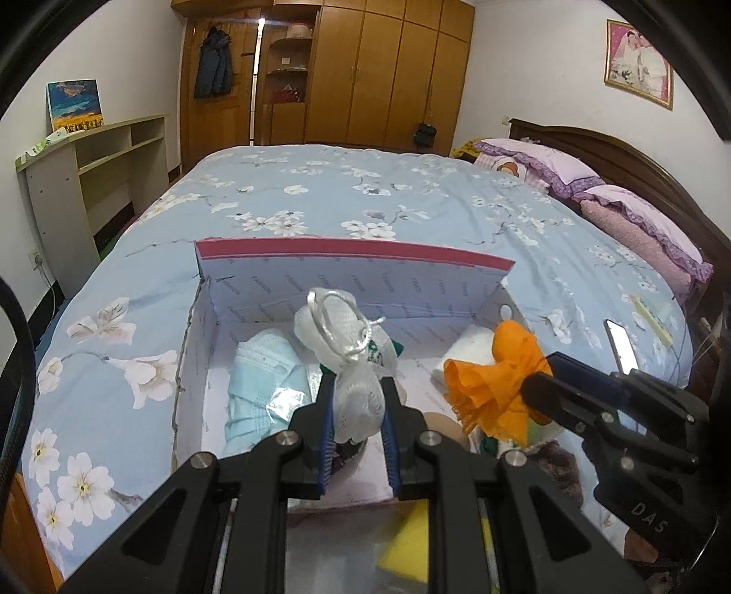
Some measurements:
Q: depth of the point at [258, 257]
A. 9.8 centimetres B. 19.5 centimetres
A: B
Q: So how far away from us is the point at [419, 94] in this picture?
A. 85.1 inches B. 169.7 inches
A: A
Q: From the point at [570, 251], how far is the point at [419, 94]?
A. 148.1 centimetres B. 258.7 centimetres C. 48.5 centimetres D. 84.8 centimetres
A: B
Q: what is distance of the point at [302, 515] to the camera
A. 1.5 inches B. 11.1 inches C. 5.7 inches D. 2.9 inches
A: C
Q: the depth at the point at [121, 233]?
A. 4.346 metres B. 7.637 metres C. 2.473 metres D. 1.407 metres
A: D
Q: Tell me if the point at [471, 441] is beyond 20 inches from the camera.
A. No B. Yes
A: A
